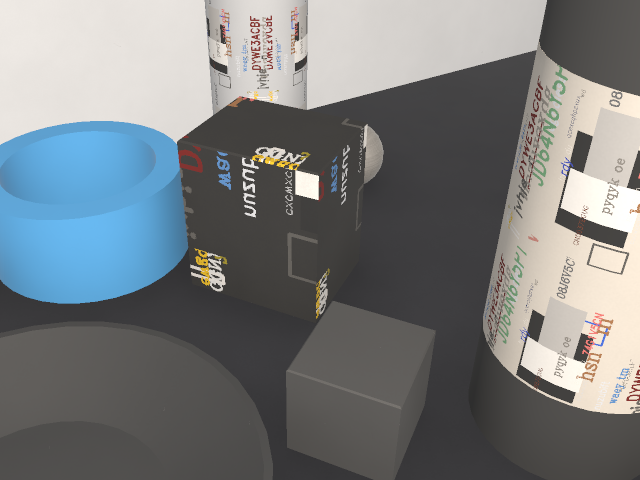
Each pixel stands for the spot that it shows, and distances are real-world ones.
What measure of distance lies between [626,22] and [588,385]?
0.385 ft

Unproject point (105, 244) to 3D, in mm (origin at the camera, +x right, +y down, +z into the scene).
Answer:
(-99, 2, 322)

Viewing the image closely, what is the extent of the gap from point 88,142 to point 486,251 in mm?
226

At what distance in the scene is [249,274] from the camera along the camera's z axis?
32.8cm

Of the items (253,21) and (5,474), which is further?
(253,21)

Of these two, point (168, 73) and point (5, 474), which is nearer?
point (5, 474)

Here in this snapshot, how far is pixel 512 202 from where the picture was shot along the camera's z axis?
23.1cm

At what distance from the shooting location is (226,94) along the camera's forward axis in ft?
1.398

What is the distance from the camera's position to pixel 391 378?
242mm

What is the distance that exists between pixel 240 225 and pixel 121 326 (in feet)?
0.223

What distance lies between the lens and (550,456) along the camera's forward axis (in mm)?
252

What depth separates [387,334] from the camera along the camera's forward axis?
260 mm

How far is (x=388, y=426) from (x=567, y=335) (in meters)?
0.067

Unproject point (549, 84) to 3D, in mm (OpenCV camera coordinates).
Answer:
(65, -44, 199)

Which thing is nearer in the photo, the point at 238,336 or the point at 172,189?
the point at 238,336

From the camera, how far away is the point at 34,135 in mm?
376

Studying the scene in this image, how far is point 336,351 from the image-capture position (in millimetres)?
252
